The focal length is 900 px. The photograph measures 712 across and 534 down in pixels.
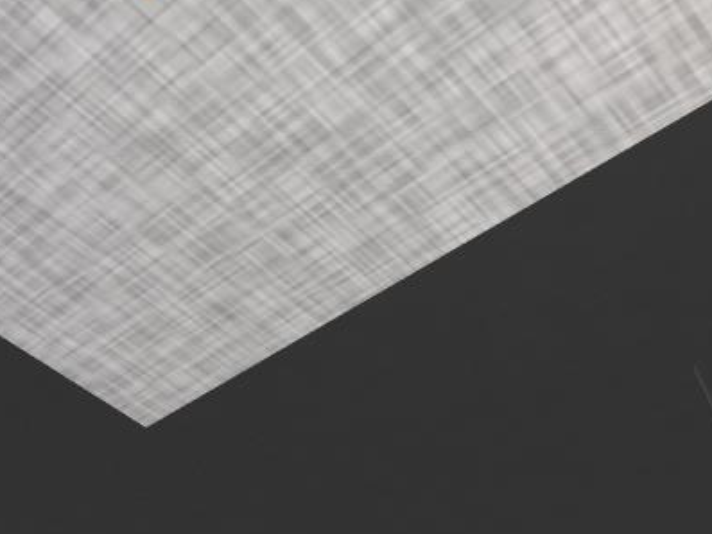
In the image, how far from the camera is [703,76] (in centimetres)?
41.0

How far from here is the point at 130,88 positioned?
1.316ft

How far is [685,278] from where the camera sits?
1.533 m

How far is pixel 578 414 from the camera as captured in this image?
1780 millimetres

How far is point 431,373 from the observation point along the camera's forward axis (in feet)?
5.524

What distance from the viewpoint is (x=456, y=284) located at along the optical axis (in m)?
1.525

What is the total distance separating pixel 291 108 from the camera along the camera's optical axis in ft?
1.353

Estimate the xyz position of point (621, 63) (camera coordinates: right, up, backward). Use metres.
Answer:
(0.117, 0.090, -0.404)

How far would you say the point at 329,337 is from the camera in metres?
1.608

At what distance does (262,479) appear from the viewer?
1.908m
